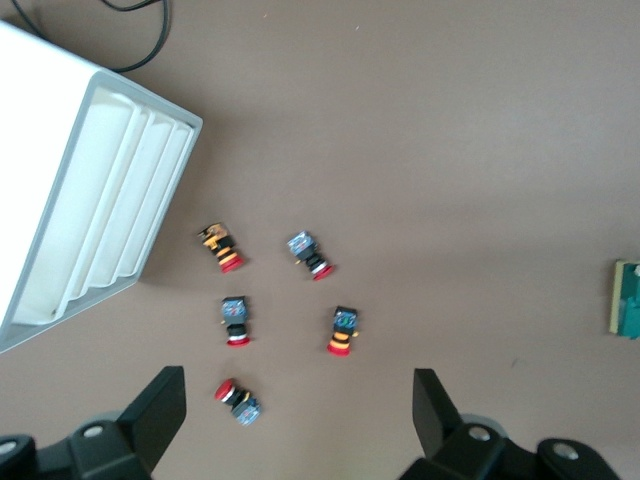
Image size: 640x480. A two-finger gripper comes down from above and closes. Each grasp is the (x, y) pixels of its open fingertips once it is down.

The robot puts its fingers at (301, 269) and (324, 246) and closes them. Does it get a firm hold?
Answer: Yes

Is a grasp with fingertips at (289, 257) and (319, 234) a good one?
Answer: Yes

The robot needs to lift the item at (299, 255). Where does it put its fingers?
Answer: [[298, 264], [323, 244]]

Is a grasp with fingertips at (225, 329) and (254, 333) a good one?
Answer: Yes

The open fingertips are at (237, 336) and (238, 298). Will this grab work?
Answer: No

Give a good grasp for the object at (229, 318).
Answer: [[223, 320], [254, 318]]

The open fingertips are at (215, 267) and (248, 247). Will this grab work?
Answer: Yes

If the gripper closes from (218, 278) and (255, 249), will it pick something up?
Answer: Yes

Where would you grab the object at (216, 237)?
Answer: [[210, 221], [243, 266]]

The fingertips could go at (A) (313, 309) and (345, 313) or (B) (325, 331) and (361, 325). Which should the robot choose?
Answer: B

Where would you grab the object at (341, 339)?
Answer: [[327, 325], [358, 331]]

